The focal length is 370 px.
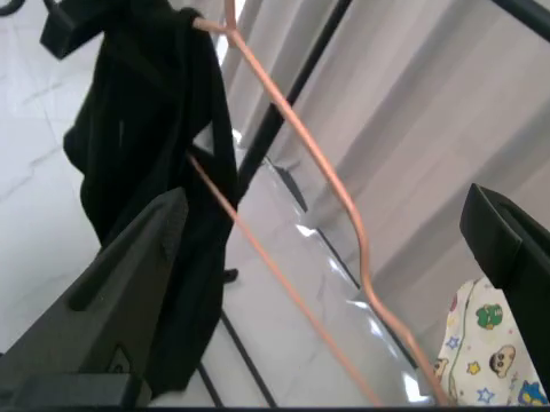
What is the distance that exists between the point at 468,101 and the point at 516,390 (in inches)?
33.82

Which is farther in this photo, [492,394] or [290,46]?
[290,46]

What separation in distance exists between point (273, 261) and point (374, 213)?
46.1 centimetres

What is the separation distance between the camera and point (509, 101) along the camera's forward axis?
1.011 meters

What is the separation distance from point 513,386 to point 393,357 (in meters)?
0.981

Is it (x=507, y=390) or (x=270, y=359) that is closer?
(x=507, y=390)

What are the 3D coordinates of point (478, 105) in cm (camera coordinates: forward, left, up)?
(108.7, -61.7, 30.5)

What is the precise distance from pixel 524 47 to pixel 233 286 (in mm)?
1183

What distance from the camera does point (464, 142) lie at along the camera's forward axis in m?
1.141

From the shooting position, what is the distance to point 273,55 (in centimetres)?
166.2

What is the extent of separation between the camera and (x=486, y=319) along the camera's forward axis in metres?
0.650

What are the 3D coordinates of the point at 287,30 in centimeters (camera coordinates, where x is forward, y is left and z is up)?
(157.3, -5.2, 74.7)

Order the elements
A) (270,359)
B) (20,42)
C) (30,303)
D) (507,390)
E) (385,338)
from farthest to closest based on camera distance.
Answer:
1. (20,42)
2. (385,338)
3. (270,359)
4. (30,303)
5. (507,390)

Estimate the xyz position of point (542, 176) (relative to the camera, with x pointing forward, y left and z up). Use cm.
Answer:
(97.9, -74.1, 8.1)

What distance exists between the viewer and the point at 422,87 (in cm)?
122.0

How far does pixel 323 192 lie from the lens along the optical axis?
5.368 ft

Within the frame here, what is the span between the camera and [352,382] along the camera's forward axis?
1.325 m

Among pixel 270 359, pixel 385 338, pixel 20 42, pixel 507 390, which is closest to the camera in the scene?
pixel 507 390

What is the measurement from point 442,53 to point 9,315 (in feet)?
4.803

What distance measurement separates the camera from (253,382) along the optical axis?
46.49 inches

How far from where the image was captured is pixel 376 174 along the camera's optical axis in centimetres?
145.7

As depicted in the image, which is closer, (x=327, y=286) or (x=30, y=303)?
(x=30, y=303)

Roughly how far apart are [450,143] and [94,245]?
4.006ft
